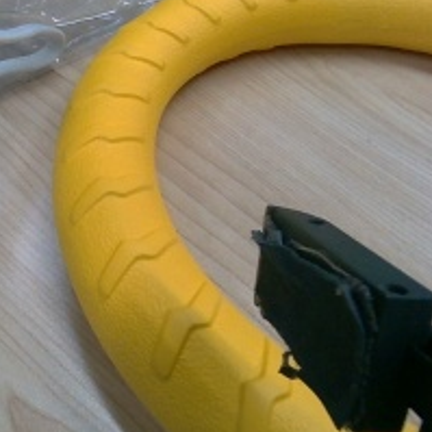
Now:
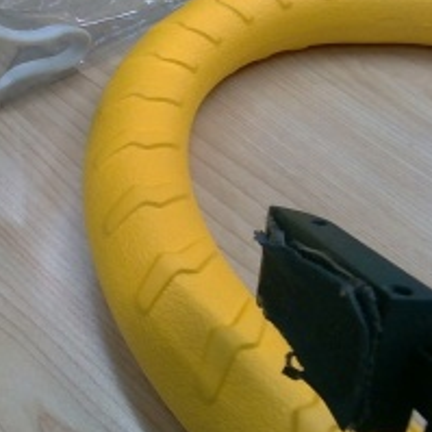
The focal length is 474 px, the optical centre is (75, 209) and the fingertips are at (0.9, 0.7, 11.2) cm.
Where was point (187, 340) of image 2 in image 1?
[145, 321]
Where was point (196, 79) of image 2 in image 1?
[164, 76]
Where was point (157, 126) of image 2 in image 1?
[124, 121]
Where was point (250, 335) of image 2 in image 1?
[204, 315]
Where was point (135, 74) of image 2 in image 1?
[104, 72]
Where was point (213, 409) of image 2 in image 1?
[168, 385]
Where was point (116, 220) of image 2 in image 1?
[81, 210]
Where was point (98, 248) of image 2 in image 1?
[65, 237]
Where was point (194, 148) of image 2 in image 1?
[162, 143]
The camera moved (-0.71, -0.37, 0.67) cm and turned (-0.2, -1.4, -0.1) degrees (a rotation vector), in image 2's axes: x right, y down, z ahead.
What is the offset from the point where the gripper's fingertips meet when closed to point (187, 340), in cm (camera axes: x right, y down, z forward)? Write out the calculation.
Match in image 1: (145, 321)
Lens distortion: small
Corrected for the turn = (145, 321) rotated by (0.2, 1.4, 0.1) degrees = (157, 320)
Parallax in x = 157 − 187 = -30 px
Pixels from centre = 157 − 75 = 82 px
Depth = (focal length × move right − pixels from centre × move ahead) / parallax = (474 × (-0.71) − 82 × 0.67) / (-30) = (-336.54 − 54.94) / (-30) = -391.48 / (-30) = 13.0 cm
Right of the camera = (x − centre x) × depth / focal length = (187 − 75) × 13.0 / 474 = 3.1 cm
Down from the camera = (y − centre y) × depth / focal length = (340 − 209) × 13.0 / 474 = 3.6 cm
From the fingertips = (right, down, depth) − fingertips = (3.1, 3.6, 13.0) − (0.9, 0.7, 11.2) = (2.2, 2.9, 1.8) cm
Between the fingers? no
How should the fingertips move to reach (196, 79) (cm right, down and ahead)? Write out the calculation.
Match in image 1: (164, 76)
Lens distortion: small
Corrected for the turn = (164, 76) rotated by (0.2, 1.4, 0.1) degrees = (176, 74)
Parallax in x = 176 − 196 = -20 px
Pixels from centre = 176 − 75 = 101 px
Depth = (focal length × move right − pixels from centre × move ahead) / parallax = (474 × (-0.71) − 101 × 0.67) / (-20) = (-336.54 − 67.67) / (-20) = -404.21 / (-20) = 20.2 cm
Right of the camera = (x − centre x) × depth / focal length = (196 − 75) × 20.2 / 474 = 5.2 cm
Down from the camera = (y − centre y) × depth / focal length = (79 − 209) × 20.2 / 474 = -5.5 cm
From the fingertips = (right, down, depth) − fingertips = (5.2, -5.5, 20.2) − (0.9, 0.7, 11.2) = (4.3, -6.2, 9.0) cm
Between the fingers? no
